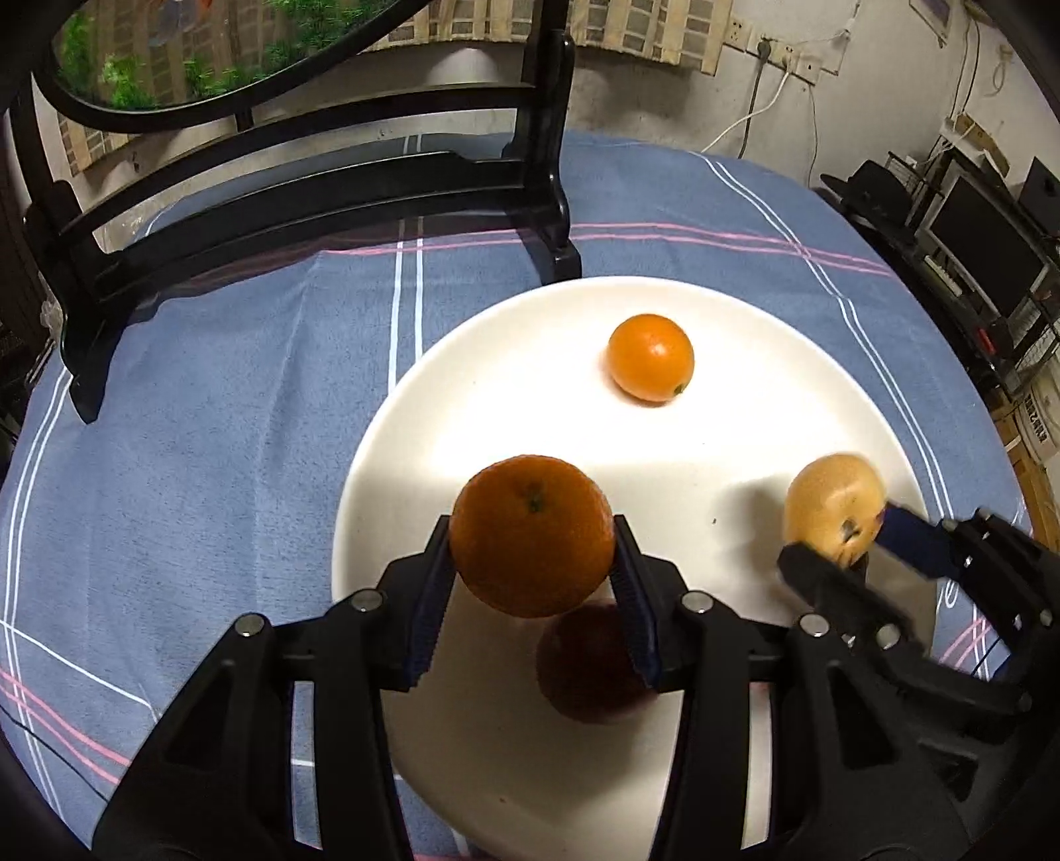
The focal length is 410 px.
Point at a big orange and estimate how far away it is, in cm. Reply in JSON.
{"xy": [531, 534], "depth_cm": 9.4}
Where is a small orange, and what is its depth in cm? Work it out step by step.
Position in the image: (650, 358)
Edge pixels: (610, 338), (691, 379)
Span in the image = sqrt((691 - 610)^2 + (379 - 338)^2) = 91 px
Real span ≈ 3.8 cm
Distance = focal length * real span / span in the image = 410 * 3.8 / 91 = 17.1 cm
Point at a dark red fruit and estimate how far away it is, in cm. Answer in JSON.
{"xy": [589, 668], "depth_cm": 9.0}
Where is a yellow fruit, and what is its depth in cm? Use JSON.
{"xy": [833, 507], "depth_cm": 9.9}
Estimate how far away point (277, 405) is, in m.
0.160
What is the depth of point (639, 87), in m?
0.639
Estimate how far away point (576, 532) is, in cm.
9.6
